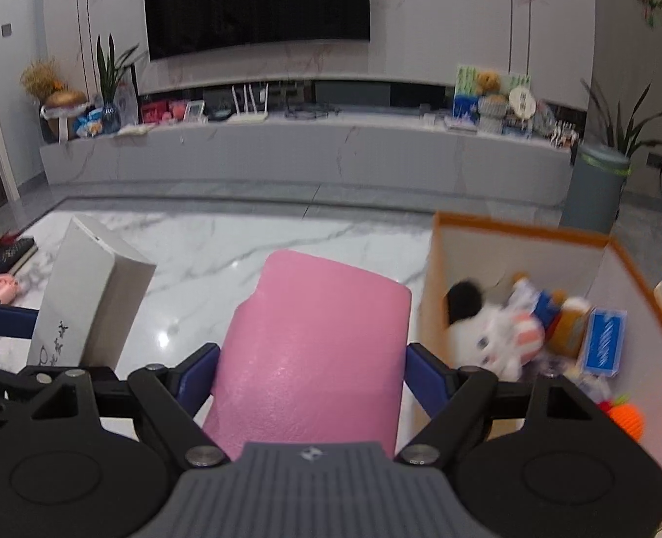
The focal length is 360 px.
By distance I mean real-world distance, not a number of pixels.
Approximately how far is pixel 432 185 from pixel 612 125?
1.074 m

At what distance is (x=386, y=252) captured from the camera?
490mm

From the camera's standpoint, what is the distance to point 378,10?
1.392 meters

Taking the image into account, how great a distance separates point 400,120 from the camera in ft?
5.247

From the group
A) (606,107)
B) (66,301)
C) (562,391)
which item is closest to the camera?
(562,391)

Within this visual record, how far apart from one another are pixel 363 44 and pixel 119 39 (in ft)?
4.712

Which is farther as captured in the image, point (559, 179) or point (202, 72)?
point (202, 72)

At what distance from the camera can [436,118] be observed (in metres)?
1.616

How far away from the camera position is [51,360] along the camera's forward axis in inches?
4.75

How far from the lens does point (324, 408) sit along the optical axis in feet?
0.313

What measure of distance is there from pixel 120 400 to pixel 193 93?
82.98 inches

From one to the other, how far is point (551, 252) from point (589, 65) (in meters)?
1.753

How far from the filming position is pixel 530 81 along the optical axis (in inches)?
56.42

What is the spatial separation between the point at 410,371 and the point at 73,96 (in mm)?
2548

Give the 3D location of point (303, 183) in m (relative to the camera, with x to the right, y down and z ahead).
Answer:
(-0.129, -0.403, 1.714)

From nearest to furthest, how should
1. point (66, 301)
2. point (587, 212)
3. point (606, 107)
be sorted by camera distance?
point (66, 301) → point (587, 212) → point (606, 107)

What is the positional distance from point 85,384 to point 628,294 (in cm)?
40.1

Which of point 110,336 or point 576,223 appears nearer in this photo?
point 110,336

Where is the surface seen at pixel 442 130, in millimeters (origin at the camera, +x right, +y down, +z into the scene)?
(491, -602, 1481)

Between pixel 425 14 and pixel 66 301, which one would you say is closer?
pixel 66 301

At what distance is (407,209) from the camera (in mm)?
1490

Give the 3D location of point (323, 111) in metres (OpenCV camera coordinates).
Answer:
(-0.034, -0.790, 1.731)

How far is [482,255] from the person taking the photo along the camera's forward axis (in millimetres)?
353
